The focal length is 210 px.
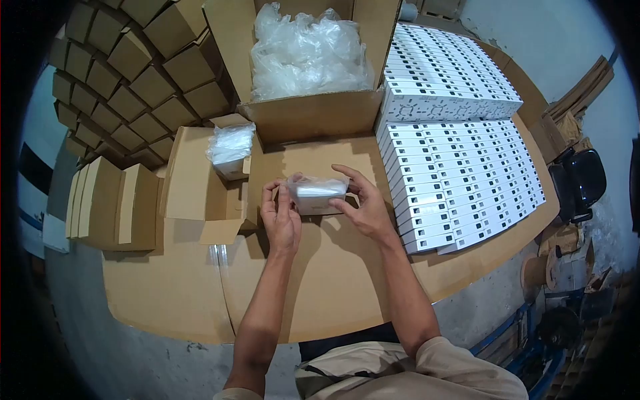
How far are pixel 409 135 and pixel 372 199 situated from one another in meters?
0.184

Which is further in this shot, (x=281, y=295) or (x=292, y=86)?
(x=292, y=86)

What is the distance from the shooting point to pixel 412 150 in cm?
40.5

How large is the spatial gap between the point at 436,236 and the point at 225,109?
1.679 feet

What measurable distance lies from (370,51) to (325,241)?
0.435 meters

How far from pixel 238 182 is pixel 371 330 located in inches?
17.23

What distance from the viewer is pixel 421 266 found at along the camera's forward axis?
0.394 meters

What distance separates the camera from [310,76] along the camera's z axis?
0.354m

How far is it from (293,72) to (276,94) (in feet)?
0.239

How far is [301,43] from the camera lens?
0.381 m

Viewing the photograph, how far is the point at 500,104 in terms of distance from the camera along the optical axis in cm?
40.9

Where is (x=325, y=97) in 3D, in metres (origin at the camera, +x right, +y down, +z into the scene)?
(-0.017, -0.171, 0.370)

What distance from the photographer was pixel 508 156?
0.419 m

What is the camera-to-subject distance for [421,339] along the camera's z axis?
11.07 inches

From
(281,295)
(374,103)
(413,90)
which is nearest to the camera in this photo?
(281,295)

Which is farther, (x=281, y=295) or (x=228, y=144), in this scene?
(x=228, y=144)

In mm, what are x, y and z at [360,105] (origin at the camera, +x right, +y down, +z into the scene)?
(56, -173, 411)

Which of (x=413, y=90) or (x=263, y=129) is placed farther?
(x=263, y=129)

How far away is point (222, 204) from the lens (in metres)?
0.400

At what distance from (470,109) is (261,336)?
0.689 meters

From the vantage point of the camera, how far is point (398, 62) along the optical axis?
0.393 metres

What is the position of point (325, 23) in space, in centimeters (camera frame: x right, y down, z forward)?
(-1.9, -38.5, 36.9)

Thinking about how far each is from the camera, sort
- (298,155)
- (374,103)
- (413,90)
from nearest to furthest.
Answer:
(413,90)
(374,103)
(298,155)
